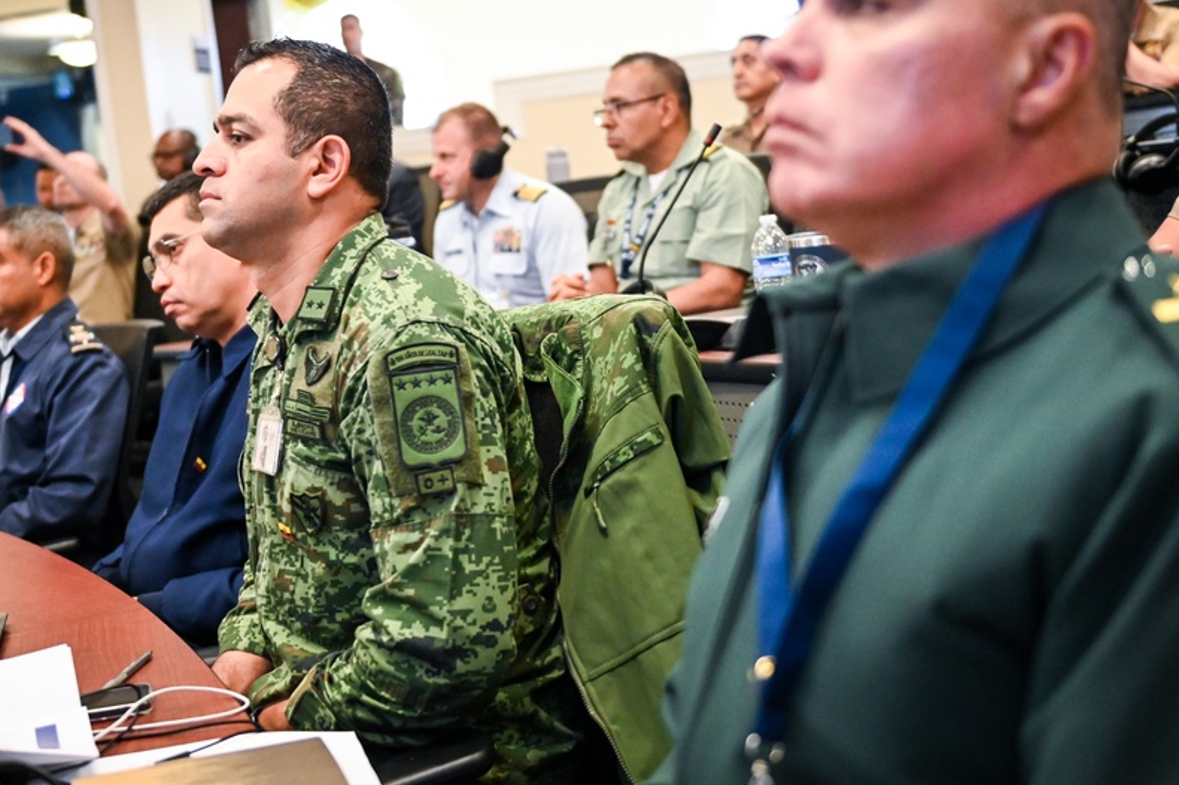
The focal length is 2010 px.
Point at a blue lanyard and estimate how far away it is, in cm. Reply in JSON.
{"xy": [857, 496], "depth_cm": 120.5}
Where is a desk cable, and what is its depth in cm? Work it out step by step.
Location: (170, 723)
Edge pixels: (94, 733), (248, 699)
Size in pixels = √((248 - 94)² + (733 - 699)²) = 158 px
Actual size ≈ 13.2 cm
Depth = focal length × actual size / size in pixels = 2010 × 13.2 / 158 = 167.9 cm
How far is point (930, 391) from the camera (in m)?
1.203
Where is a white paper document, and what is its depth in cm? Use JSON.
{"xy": [255, 741], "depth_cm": 162.4}
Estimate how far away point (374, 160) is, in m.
2.092
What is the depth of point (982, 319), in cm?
120.1
